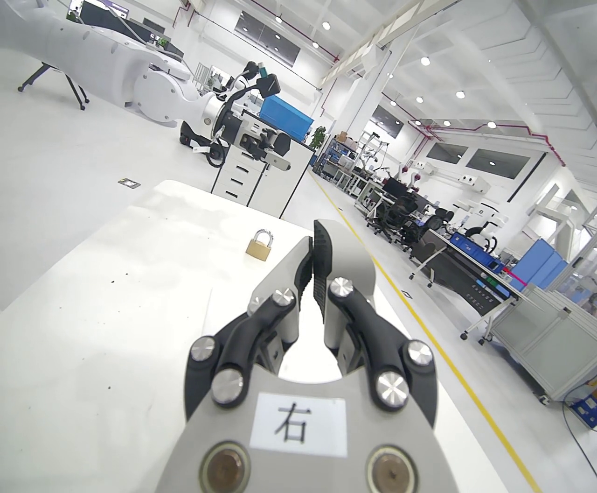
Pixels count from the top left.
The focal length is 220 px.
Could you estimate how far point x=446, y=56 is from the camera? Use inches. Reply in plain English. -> The z-distance from the camera to point x=446, y=56 is 139.5 inches.
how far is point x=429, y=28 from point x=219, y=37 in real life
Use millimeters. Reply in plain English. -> As the crow flies, point x=219, y=37 to point x=429, y=28 is 4889 millimeters.
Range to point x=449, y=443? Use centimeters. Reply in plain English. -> The range from the camera to point x=449, y=443 is 27.0 centimeters.
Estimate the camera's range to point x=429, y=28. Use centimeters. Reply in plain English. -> From where the picture was taken, point x=429, y=28 is about 316.0 centimeters away.
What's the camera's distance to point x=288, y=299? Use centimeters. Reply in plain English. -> From where the picture was taken, point x=288, y=299 is about 8.2 centimeters away.
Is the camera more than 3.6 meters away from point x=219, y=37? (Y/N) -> Y
